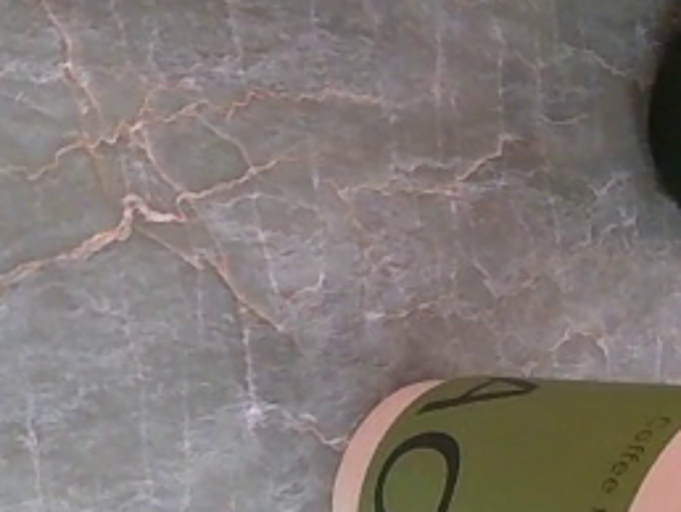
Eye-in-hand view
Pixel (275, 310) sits twenty-four centimetres from the camera.
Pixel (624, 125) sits thirty centimetres from the camera.
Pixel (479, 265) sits twenty-seven centimetres from the camera.
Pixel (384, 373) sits twenty-six centimetres from the camera.
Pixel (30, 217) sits twenty-one centimetres from the camera.
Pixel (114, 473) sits twenty-two centimetres from the camera.
